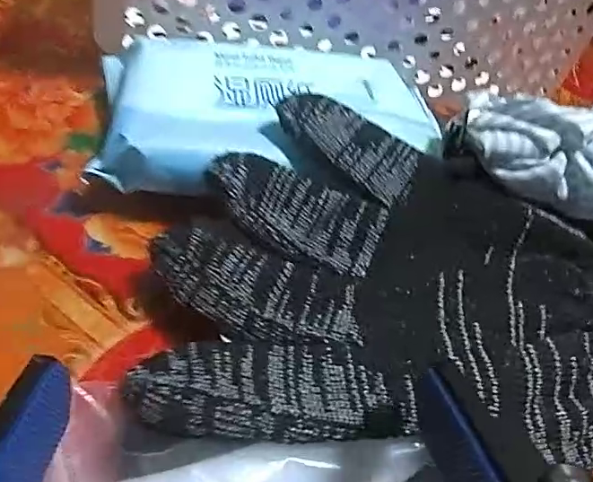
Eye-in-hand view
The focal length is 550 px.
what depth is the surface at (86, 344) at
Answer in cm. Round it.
The surface at (86, 344) sits about 17cm away.
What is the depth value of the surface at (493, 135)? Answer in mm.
The surface at (493, 135) sits about 183mm away.
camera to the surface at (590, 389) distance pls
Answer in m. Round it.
The surface at (590, 389) sits about 0.15m away.
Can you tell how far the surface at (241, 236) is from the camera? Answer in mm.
Its depth is about 185mm.
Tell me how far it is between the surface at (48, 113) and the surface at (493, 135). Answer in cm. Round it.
About 20cm apart.
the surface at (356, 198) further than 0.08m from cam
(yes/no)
Yes
